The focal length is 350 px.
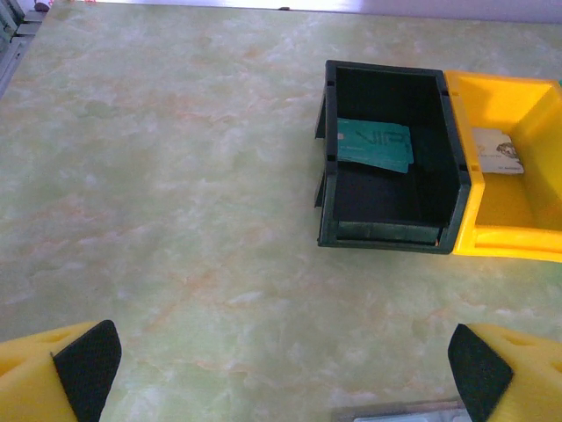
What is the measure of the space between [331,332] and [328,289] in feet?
0.123

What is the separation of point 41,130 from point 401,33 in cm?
49.1

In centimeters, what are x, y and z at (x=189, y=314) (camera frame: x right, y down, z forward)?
(-7.9, 8.9, 29.5)

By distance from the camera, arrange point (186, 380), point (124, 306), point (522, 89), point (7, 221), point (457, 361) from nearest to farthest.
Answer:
point (457, 361) → point (186, 380) → point (124, 306) → point (7, 221) → point (522, 89)

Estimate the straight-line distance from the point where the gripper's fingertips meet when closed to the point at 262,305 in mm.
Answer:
215

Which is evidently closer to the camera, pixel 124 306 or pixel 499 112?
pixel 124 306

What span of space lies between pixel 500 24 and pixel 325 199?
1.559 feet

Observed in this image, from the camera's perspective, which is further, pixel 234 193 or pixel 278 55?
pixel 278 55

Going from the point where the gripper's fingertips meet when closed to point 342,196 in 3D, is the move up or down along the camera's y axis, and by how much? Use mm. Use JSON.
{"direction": "up", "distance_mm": 44}

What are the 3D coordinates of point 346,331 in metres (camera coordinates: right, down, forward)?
(0.056, 0.104, 0.295)

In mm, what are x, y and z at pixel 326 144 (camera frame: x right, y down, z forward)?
(39, -56, 295)

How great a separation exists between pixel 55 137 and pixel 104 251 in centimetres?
15.9

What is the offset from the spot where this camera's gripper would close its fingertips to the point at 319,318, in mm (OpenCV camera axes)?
(32, 64, 204)

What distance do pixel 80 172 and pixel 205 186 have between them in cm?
13.3

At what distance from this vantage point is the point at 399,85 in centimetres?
35.2

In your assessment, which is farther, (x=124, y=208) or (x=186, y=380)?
(x=124, y=208)

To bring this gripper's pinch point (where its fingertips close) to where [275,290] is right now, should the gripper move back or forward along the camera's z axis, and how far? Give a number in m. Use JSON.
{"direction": "forward", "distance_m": 0.214}

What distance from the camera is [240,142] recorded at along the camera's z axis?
38.8 centimetres

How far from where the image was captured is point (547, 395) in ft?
0.203

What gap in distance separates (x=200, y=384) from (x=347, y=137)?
0.919 ft

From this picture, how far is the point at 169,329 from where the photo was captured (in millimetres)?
289

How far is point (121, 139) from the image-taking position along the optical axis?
15.03 inches

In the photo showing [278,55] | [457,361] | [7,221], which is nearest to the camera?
[457,361]

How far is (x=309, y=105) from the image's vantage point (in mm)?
422

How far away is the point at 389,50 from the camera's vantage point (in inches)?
19.00

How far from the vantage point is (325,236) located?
298 mm

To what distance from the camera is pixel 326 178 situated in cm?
28.1
